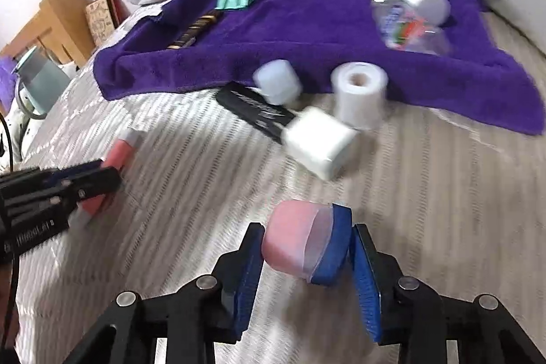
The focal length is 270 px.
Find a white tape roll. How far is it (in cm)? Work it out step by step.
Position in the image: (357, 83)
Endpoints: (359, 62), (359, 129)
Apparent size = 129 - 62 = 67 px
Real size ≈ 4.1 cm
Depth = focal length * real size / apparent size = 270 * 4.1 / 67 = 16.5 cm
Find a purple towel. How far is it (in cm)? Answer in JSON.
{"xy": [308, 14], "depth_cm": 24.1}
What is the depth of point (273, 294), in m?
0.122
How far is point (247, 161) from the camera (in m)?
0.166
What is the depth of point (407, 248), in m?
0.125
